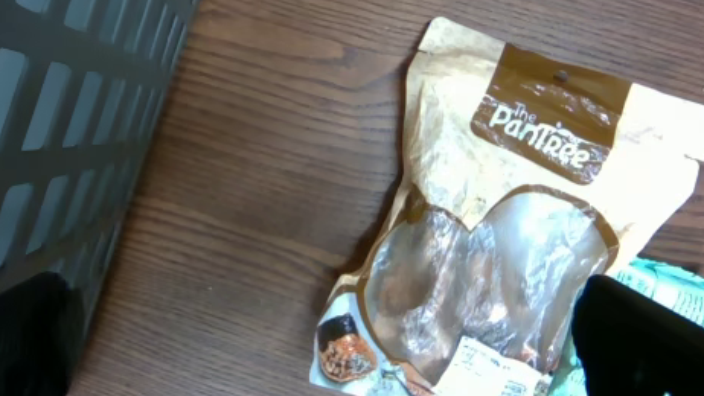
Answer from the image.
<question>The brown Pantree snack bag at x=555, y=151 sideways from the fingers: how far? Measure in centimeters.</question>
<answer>Right 13.0 cm.</answer>
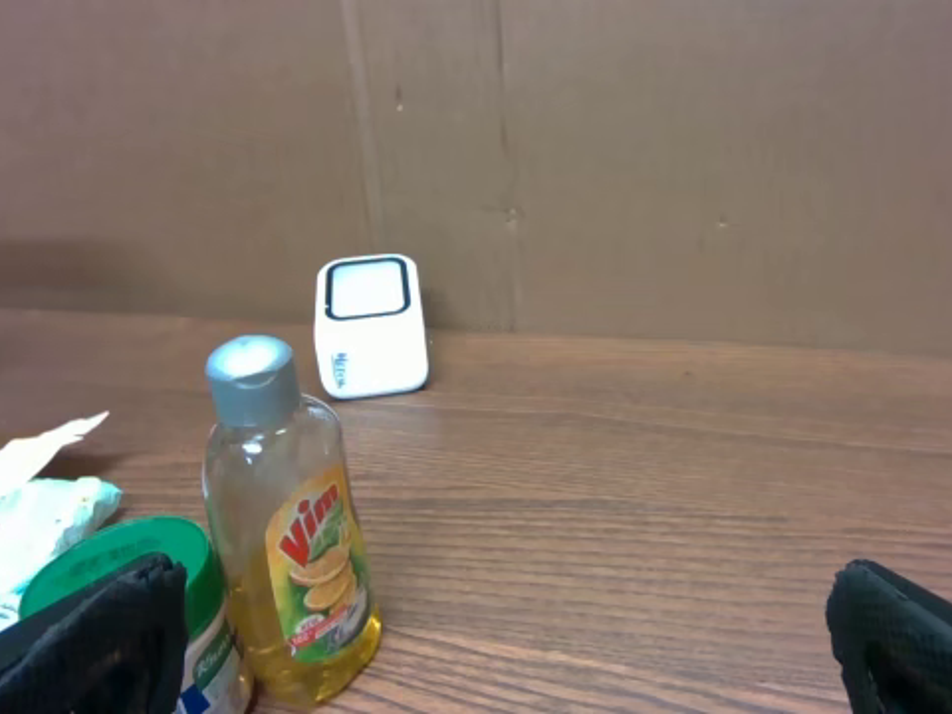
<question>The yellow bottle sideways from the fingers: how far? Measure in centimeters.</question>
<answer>Left 9.3 cm.</answer>
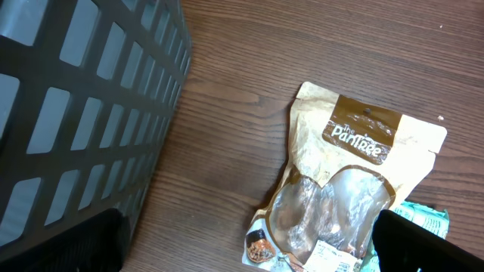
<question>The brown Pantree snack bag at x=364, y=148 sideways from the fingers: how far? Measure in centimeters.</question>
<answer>Right 13.0 cm.</answer>
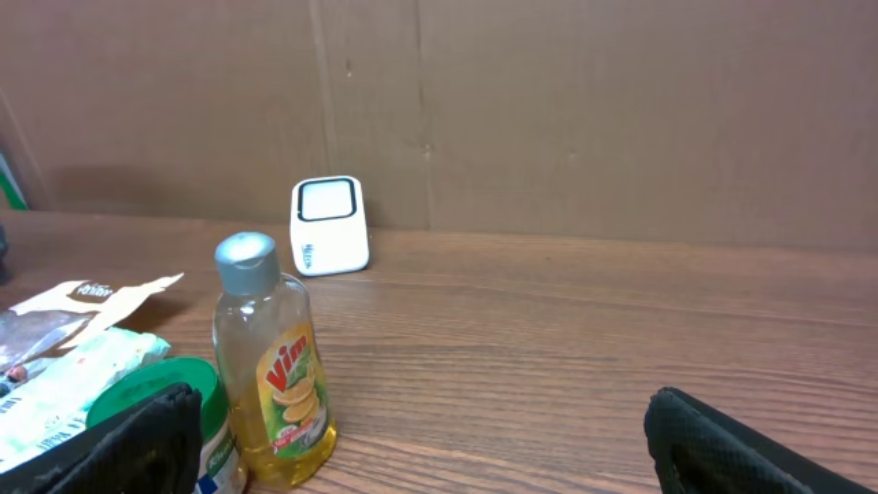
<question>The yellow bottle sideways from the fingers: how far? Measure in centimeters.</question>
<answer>Left 9.3 cm.</answer>
